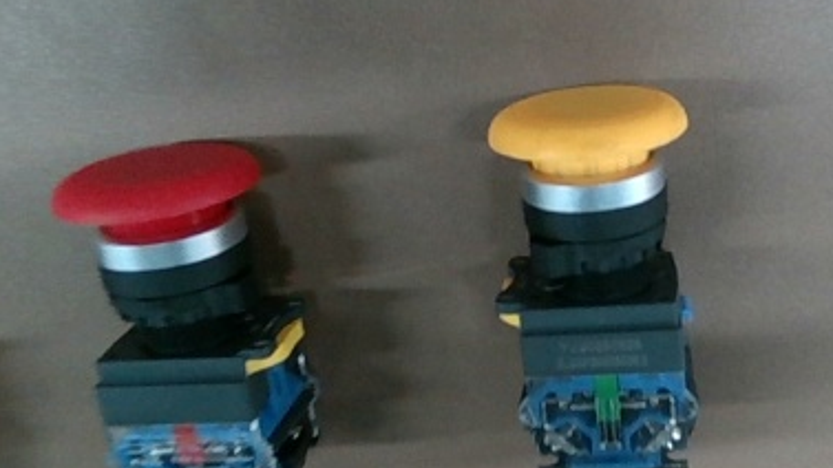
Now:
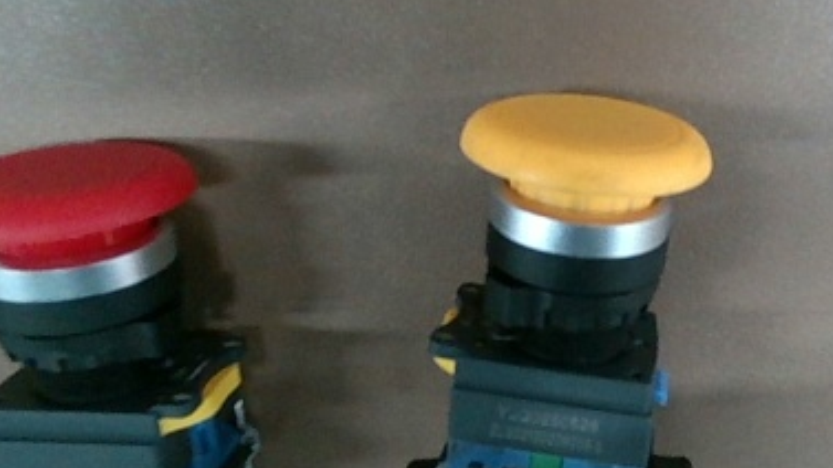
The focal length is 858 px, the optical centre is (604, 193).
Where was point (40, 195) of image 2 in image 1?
[142, 187]
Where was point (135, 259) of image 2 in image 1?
[217, 234]
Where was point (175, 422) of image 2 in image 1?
[258, 363]
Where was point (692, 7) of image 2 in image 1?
[653, 3]
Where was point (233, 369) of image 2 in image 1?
[297, 323]
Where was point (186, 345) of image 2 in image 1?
[260, 304]
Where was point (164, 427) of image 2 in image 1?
[249, 367]
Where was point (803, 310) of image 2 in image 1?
[762, 247]
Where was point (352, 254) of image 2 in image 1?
[388, 225]
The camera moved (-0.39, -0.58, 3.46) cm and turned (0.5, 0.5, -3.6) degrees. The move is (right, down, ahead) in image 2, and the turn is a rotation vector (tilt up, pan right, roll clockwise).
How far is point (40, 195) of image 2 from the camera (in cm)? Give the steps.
In image 1: (142, 187)
Lens distortion: small
With the camera's turn undone = (142, 187) rotated by (-0.5, -0.5, 3.6) degrees = (133, 165)
Parallax in x = 133 - 40 = 93 px
Pixels from centre = 133 - 604 = -471 px
Depth = (focal length * move right - pixels from centre * move ahead) / parallax = (858 * (-0.39) - (-471) * 3.46) / 93 = (-334.62 - (-1629.66)) / 93 = 1295.04 / 93 = 13.9 cm
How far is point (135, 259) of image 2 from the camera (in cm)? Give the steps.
In image 1: (217, 234)
Lens distortion: small
With the camera's turn undone = (217, 234) rotated by (-0.5, -0.5, 3.6) degrees = (206, 217)
Parallax in x = 206 - 135 = 71 px
Pixels from centre = 206 - 604 = -398 px
Depth = (focal length * move right - pixels from centre * move ahead) / parallax = (858 * (-0.39) - (-398) * 3.46) / 71 = (-334.62 - (-1377.08)) / 71 = 1042.46 / 71 = 14.7 cm
